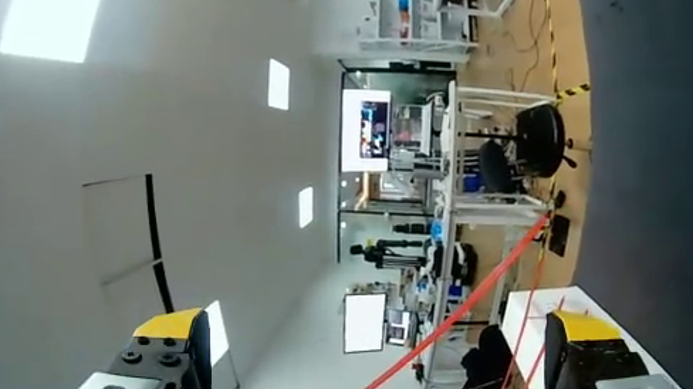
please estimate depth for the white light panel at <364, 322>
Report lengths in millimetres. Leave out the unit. 2406
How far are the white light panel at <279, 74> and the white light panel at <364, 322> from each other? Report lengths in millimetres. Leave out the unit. 2963
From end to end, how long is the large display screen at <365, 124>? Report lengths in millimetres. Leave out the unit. 601
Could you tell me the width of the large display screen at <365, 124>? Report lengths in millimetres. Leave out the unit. 345
